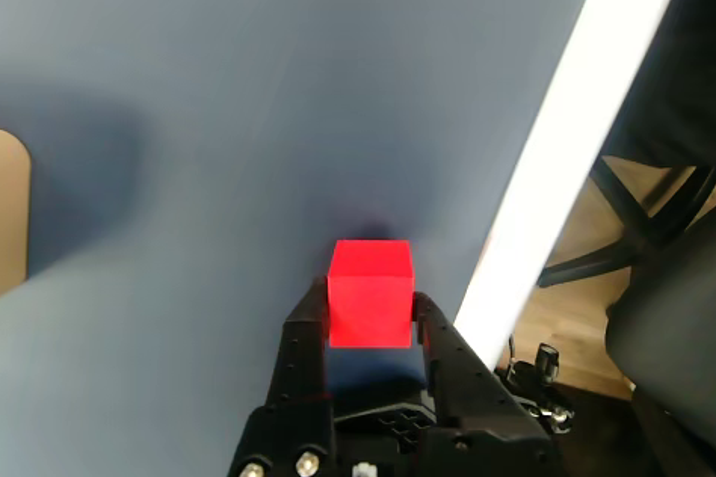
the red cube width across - 31 millimetres
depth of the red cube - 137 millimetres
